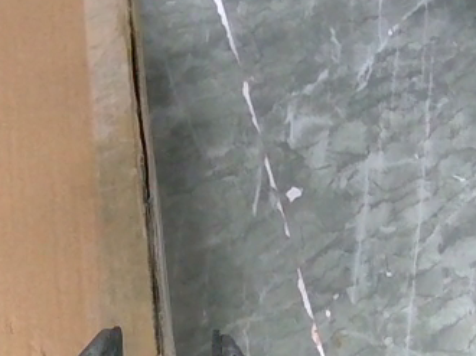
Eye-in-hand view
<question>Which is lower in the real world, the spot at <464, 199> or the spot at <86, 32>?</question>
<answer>spot at <464, 199></answer>
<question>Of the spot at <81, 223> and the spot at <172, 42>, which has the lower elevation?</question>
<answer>spot at <172, 42></answer>
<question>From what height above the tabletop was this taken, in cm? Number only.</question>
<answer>29.0</answer>
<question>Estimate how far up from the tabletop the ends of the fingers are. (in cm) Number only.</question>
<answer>14.0</answer>
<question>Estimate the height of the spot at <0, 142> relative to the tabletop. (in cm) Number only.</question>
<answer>5.8</answer>
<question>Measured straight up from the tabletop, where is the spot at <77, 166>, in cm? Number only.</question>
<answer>5.8</answer>
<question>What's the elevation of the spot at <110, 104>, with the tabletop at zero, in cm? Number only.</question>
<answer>6.1</answer>
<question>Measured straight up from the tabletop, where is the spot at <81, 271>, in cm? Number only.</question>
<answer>5.3</answer>
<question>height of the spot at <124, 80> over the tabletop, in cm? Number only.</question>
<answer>6.0</answer>
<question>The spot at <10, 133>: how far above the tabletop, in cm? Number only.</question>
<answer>5.9</answer>
